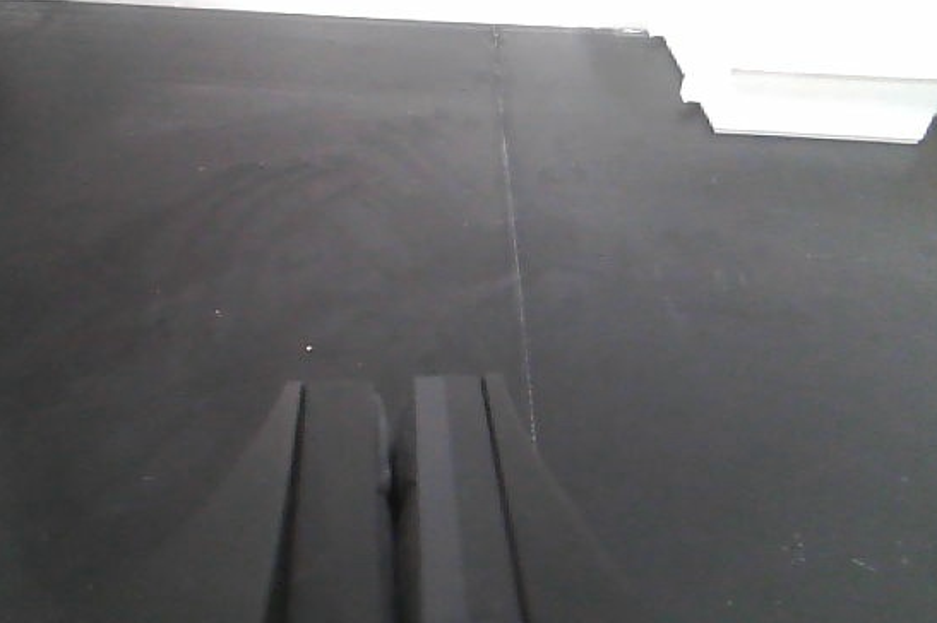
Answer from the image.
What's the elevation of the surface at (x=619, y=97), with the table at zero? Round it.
~0 cm.

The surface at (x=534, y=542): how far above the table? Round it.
~17 cm.

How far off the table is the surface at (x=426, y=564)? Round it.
~17 cm.

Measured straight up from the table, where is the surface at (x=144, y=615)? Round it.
~18 cm.

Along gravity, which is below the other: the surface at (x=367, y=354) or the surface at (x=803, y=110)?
The surface at (x=367, y=354).

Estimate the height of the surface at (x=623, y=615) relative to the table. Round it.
~18 cm.

